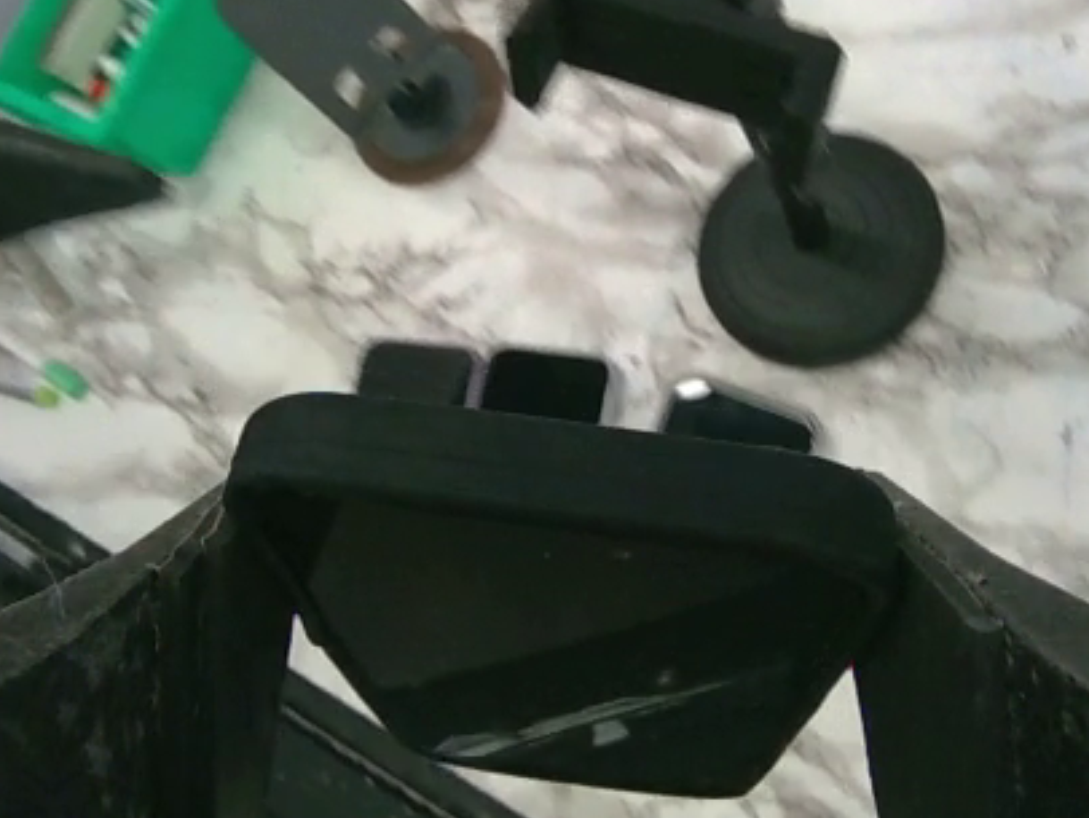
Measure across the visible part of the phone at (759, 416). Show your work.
True size ≈ 6.6 cm
Endpoints: (669, 404), (812, 424)
Size in pixels = √((812 - 669)² + (424 - 404)²) = 144 px
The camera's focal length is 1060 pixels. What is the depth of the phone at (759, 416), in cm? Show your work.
Depth = focal length · true size / size in pixels = 1060 · 6.6 / 144 = 48.6 cm
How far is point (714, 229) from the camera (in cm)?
49.4
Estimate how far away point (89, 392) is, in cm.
62.4
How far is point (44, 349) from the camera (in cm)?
64.1
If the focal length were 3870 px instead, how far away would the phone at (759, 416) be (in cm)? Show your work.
Depth = focal length · true size / size in pixels = 3870 · 6.6 / 144 = 177.4 cm
